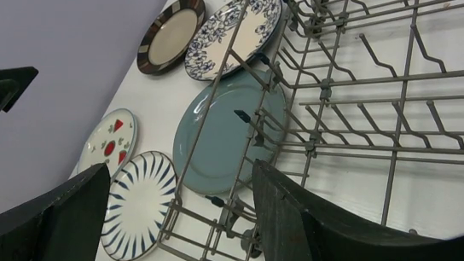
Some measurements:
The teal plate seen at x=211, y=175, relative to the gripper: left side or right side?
Right.
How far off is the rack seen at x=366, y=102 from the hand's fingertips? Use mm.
334mm.
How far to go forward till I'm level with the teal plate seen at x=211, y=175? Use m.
0.194m.
